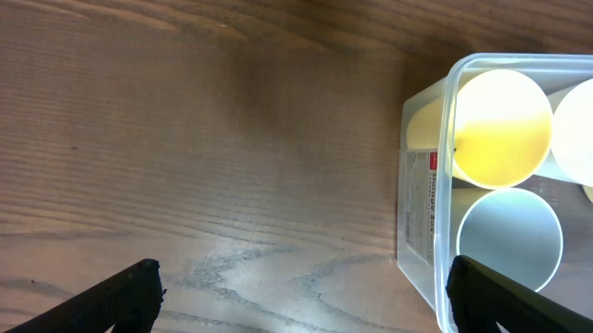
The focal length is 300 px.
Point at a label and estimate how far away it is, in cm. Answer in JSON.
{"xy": [419, 198], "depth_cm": 23.3}
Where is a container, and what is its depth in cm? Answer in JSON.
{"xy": [559, 70], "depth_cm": 19.7}
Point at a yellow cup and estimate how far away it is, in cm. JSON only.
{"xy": [503, 109], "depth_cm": 21.9}
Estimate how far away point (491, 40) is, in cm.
28.3
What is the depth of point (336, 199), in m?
0.28
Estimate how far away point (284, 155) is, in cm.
27.2
